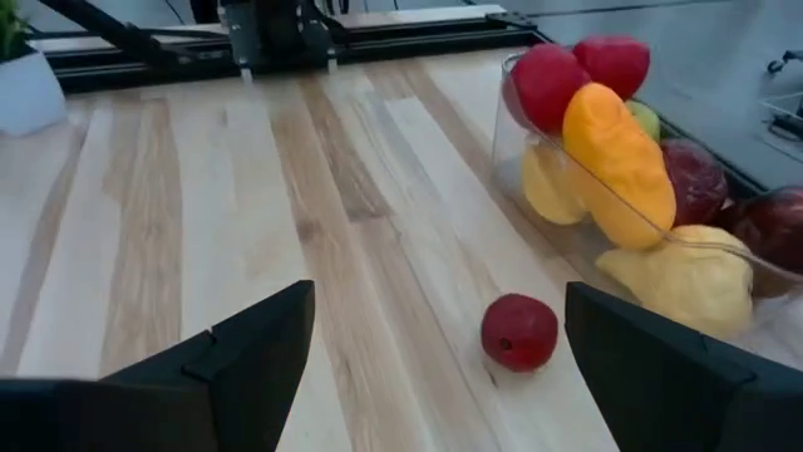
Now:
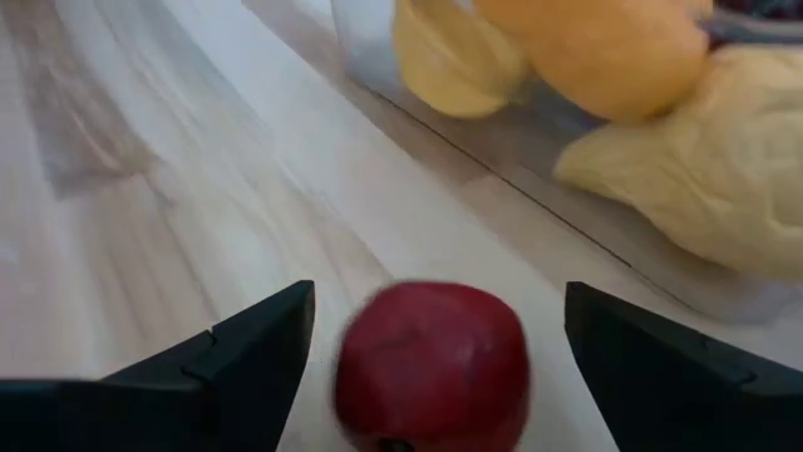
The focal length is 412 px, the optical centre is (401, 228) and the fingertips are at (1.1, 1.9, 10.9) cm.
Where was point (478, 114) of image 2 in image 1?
[562, 223]
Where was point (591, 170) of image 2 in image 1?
[613, 267]
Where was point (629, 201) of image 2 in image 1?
[627, 285]
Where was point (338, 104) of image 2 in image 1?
[483, 195]
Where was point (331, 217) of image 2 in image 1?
[476, 259]
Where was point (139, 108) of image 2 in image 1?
[381, 179]
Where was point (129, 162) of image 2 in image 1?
[379, 210]
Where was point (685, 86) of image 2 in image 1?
[657, 242]
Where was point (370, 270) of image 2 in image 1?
[493, 290]
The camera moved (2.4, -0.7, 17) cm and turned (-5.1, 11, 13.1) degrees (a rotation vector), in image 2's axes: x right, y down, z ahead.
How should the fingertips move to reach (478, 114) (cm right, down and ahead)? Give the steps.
Same point in image 1: (562, 223)
Lens distortion: small
With the camera's turn undone = (562, 223) rotated by (5.1, -11, -13.1) degrees = (469, 162)
Shift in y = 162 - 114 = 48 px
Pixels from centre = 162 - 228 = -66 px
Depth = (focal length × move down - pixels from centre × move ahead) / shift = (412 × (-0.7) - (-66) × 17) / 48 = (-288.4 - (-1122)) / 48 = 833.6 / 48 = 17.4 cm
Right of the camera = (x - centre x) × depth / focal length = (478 - 401) × 17.4 / 412 = 3.3 cm
Down from the camera = (y - centre y) × depth / focal length = (114 - 228) × 17.4 / 412 = -4.8 cm
From the fingertips = (right, down, depth) - fingertips = (3.3, -4.8, 17.4) - (1.1, 1.9, 10.9) = (2.2, -6.7, 6.5) cm
Would closing now pinch that exact spot? no
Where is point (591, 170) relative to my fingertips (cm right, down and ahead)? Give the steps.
Same point in image 1: (613, 267)
Lens distortion: small
With the camera's turn undone = (613, 267) rotated by (5.1, -11, -13.1) degrees = (521, 192)
Shift in x = 521 - 591 = -70 px
Pixels from centre = 521 - 401 = 120 px
Depth = (focal length × move right - pixels from centre × move ahead) / shift = (412 × 2.4 - 120 × 17) / (-70) = (988.8 - 2040) / (-70) = -1051.2 / (-70) = 15.0 cm
Right of the camera = (x - centre x) × depth / focal length = (591 - 401) × 15.0 / 412 = 6.9 cm
Down from the camera = (y - centre y) × depth / focal length = (170 - 228) × 15.0 / 412 = -2.1 cm
From the fingertips = (right, down, depth) - fingertips = (6.9, -2.1, 15.0) - (1.1, 1.9, 10.9) = (5.8, -4.0, 4.1) cm
Would closing now pinch that exact spot? no
